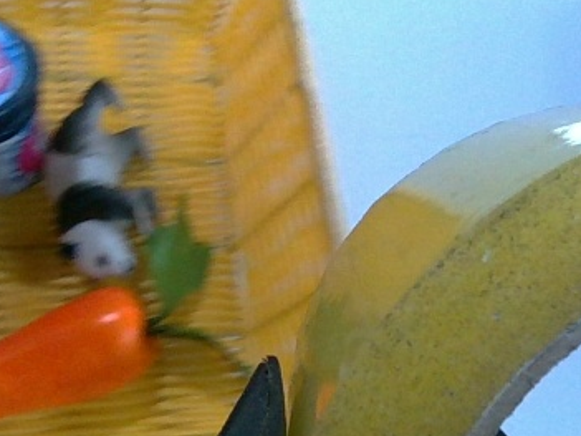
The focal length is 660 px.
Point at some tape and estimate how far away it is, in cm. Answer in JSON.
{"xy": [565, 218], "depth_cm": 6.3}
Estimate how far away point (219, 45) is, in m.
0.336
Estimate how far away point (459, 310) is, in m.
0.065
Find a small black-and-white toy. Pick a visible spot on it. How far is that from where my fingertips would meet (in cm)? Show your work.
Where the fingertips would meet: at (340, 382), depth ≈ 10.2 cm
Small black-and-white toy: at (86, 158), depth ≈ 27.5 cm
Forward = object depth - fingertip depth = 27.5 - 10.2 = 17.3 cm
Right of the fingertips ≈ -9.0 cm
Down from the fingertips ≈ -5.7 cm
Straight-line distance = √(forward² + right² + down²) = √(17.3² + (-9.0)² + (-5.7)²) = 20.3 cm
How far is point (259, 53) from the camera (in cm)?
30.5
